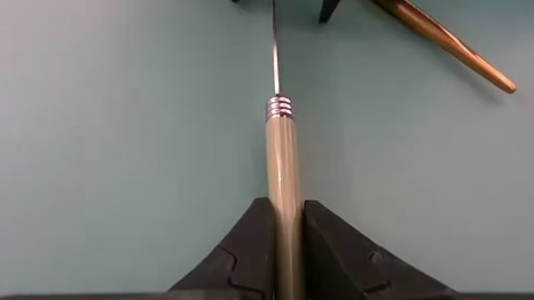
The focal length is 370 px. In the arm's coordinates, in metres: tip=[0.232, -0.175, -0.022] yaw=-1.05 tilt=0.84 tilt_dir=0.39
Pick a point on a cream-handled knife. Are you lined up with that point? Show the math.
Cream-handled knife: pixel (282, 148)
Going straight down, the gripper lands at: (287, 215)
Error right in the picture ≈ -0.002 m
Error up in the picture ≈ 0.018 m
Picture right, in the arm's axes = (cos(yaw), sin(yaw)) = (cos(-1.05), sin(-1.05)) = (0.498, -0.867)
Picture up, in the arm's axes = (-sin(yaw), cos(yaw)) = (0.867, 0.498)
Move = error right · picture right + error up · picture up = -0.002 · (0.498, -0.867) + 0.018 · (0.867, 0.498) = (0.015, 0.011) m
Goal = tip + move = (0.232, -0.175) + (0.015, 0.011) = (0.247, -0.164) m
Distance to move = √(0.015² + 0.011²) = 0.019 m
Lined up (within 0.02 m)? 0.019 < 0.02, so yes
